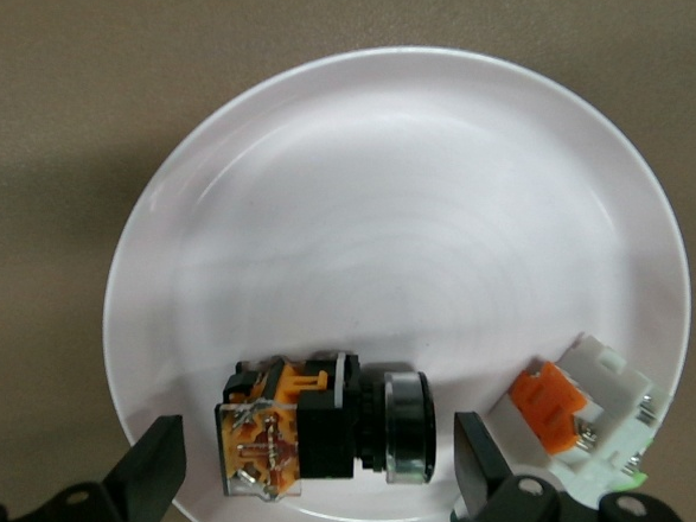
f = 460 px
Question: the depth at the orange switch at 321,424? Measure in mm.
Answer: Approx. 137 mm.

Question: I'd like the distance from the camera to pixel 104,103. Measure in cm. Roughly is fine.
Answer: Approx. 14 cm.

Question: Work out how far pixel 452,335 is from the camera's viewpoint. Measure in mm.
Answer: Approx. 162 mm.

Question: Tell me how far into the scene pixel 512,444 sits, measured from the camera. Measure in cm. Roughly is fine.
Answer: Approx. 15 cm.

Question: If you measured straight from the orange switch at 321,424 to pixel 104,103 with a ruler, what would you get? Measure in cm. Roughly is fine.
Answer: Approx. 12 cm.

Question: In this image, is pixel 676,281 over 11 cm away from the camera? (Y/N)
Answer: Y.

